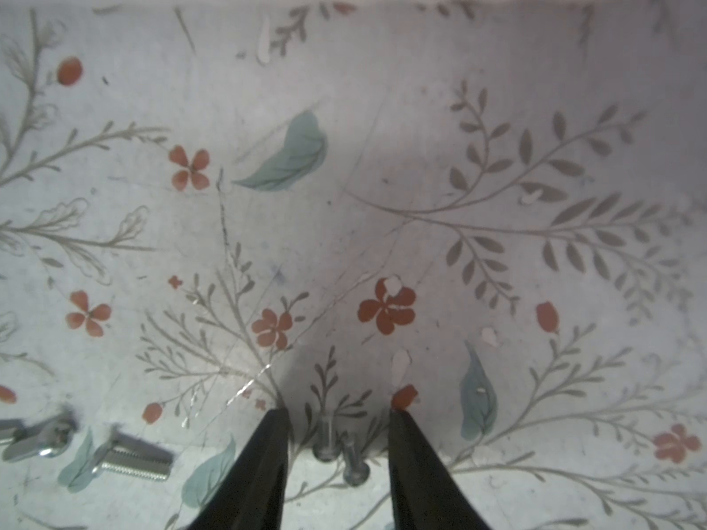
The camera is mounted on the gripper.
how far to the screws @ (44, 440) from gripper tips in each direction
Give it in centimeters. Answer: left: 9.4 centimeters; down: 0.3 centimeters; back: 0.3 centimeters
